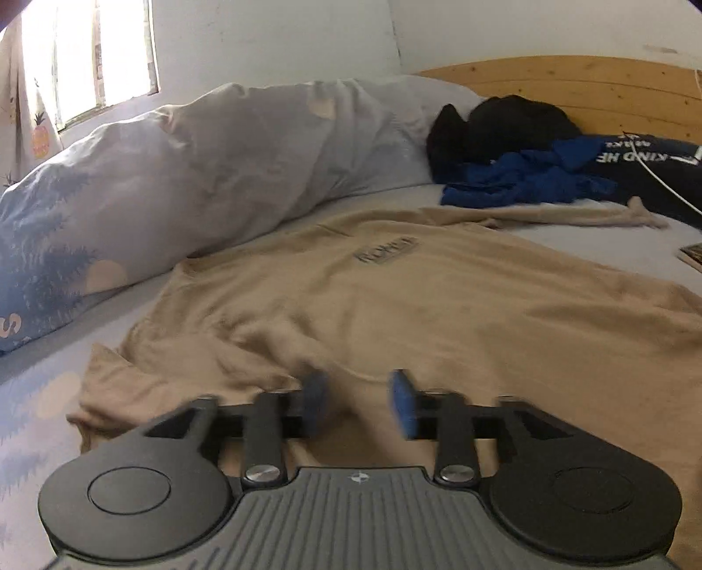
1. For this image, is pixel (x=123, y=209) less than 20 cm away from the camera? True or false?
false
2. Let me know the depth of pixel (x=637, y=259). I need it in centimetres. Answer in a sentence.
Pixel (x=637, y=259) sits about 30.2 cm away.
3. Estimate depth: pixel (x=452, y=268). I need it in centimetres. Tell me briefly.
About 31.6 cm from the camera.
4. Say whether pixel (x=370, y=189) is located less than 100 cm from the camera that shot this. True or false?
true
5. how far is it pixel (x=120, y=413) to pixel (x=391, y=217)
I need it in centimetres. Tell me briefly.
roughly 39.7 cm
